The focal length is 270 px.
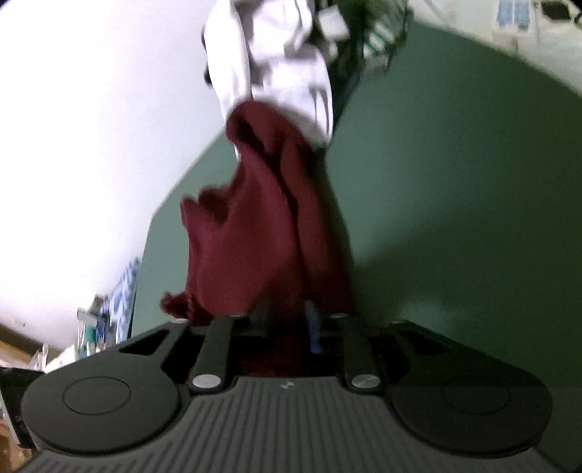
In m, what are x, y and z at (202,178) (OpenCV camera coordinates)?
(-0.195, -0.133, 0.541)

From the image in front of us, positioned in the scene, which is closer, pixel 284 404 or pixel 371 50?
pixel 284 404

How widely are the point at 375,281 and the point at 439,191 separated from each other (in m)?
0.079

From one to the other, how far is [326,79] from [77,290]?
3.544ft

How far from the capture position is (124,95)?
1.292 feet

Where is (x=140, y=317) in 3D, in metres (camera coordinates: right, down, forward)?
(-0.341, 0.168, 0.515)

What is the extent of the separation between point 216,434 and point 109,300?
1072 mm

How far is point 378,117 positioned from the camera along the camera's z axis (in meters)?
0.242

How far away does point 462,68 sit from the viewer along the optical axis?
0.614 feet

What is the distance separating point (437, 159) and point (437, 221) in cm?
5.4

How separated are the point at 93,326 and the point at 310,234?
913 mm

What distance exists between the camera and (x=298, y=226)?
0.729 ft

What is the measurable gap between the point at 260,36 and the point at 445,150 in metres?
0.223

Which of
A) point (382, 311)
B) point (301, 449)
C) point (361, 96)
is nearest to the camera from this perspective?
point (301, 449)

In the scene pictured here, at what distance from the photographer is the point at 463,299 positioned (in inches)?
5.17

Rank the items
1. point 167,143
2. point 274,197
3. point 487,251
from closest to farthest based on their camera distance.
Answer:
point 487,251
point 274,197
point 167,143

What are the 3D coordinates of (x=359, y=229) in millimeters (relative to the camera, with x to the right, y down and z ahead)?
(51, -10, 208)

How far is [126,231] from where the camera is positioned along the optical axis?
651 millimetres

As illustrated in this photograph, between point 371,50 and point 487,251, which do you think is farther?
point 371,50

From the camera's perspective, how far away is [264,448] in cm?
3.9

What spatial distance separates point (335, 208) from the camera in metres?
0.235

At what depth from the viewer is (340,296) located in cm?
18.6
